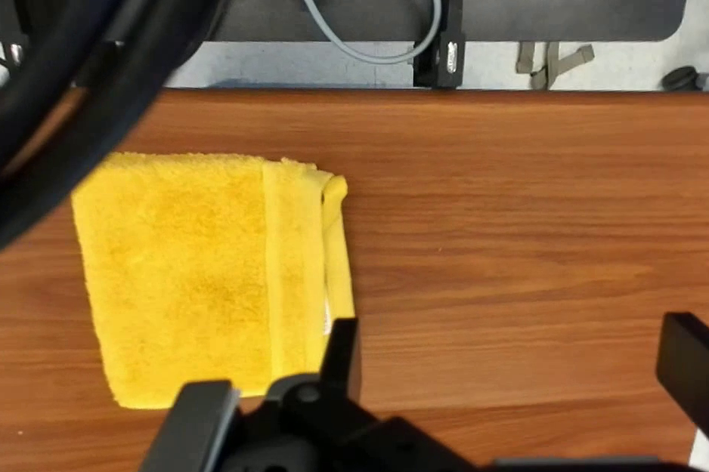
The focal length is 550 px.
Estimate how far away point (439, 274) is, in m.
0.410
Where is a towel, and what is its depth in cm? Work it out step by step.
Pixel: (181, 280)
Edge pixels: (86, 283), (349, 270)
Size in pixels = sqrt((349 - 86)**2 + (283 - 270)**2) = 263 px
True size ~ 16.2 cm
Depth = focal length * true size / size in pixels = 550 * 16.2 / 263 = 33.9 cm
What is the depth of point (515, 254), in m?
0.409
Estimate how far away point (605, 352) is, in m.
0.452
